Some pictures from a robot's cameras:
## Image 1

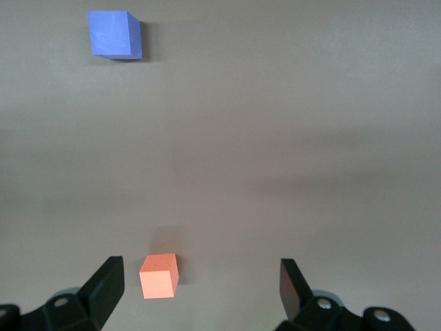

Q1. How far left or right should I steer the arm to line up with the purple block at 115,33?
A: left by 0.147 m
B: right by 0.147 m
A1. A

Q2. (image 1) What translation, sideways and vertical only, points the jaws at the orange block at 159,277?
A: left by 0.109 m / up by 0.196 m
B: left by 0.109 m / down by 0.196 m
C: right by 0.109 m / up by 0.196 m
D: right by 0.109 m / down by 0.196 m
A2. B

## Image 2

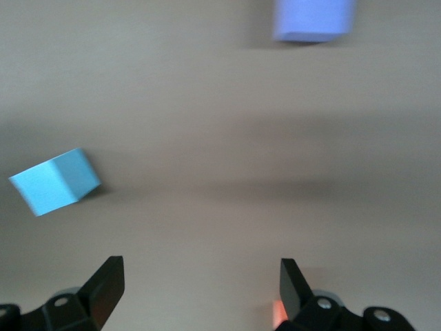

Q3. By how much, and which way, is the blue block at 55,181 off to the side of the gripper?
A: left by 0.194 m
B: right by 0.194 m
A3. A

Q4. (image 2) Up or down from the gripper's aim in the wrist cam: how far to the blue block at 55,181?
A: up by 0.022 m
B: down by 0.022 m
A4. A

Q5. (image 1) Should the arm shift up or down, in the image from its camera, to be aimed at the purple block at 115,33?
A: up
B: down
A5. A

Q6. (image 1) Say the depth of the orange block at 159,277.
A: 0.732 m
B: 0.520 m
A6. B

